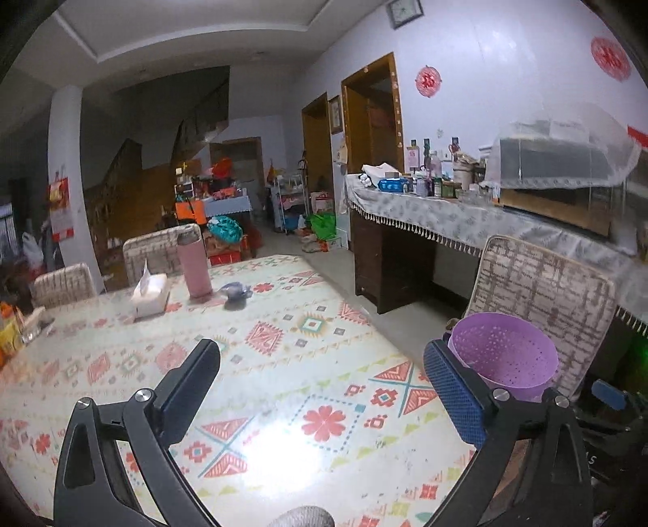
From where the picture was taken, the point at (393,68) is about 160.0 cm away.
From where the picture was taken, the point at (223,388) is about 31.9 cm away.
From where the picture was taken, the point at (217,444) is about 22.8 cm away.
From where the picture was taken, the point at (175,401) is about 6.4 cm away.
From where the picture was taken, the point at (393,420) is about 25.4 cm away.
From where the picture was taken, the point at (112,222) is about 284.7 cm away.
